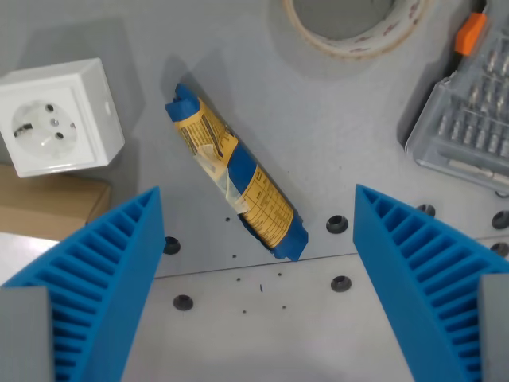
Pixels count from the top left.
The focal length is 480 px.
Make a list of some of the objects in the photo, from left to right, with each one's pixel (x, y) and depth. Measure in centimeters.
brown cardboard box: [52, 207], 32.3 cm
white power socket: [59, 117], 31.4 cm
blue and yellow package: [260, 205], 34.9 cm
masking tape roll: [402, 18], 29.1 cm
screwdriver bit set: [462, 130], 33.8 cm

